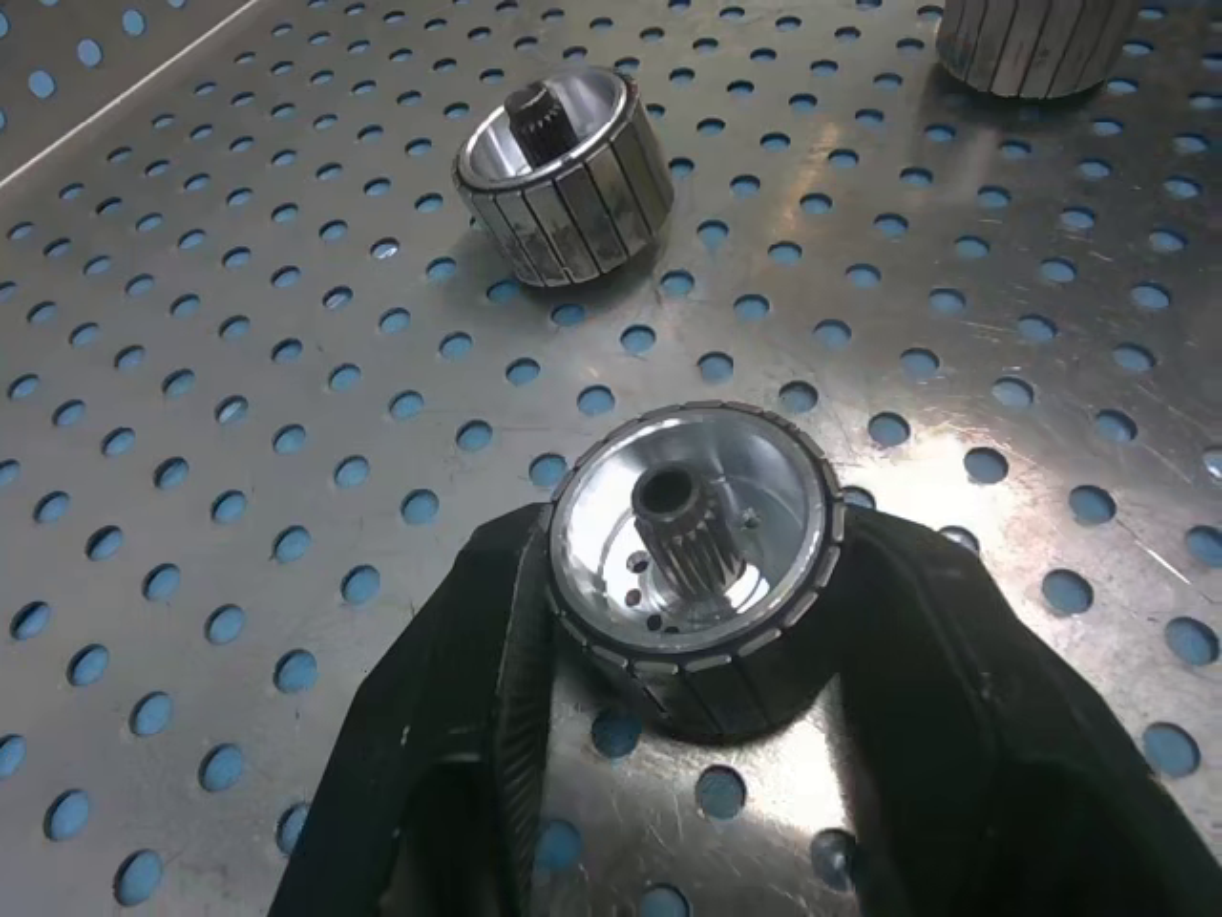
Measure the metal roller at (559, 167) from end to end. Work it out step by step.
Physical span ≈ 3.5 cm
Edges: (525, 88), (606, 272)
Apparent span = sqrt((606 - 525)^2 + (272 - 88)^2) = 201 px
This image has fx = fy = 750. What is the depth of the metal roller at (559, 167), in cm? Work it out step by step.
Depth = focal length * physical span / apparent span = 750 * 3.5 / 201 = 13.1 cm
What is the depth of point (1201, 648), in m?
0.095
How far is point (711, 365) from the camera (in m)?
0.131
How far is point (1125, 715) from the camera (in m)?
0.091
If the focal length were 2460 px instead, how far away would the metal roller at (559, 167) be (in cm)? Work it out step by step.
Depth = focal length * physical span / apparent span = 2460 * 3.5 / 201 = 42.8 cm
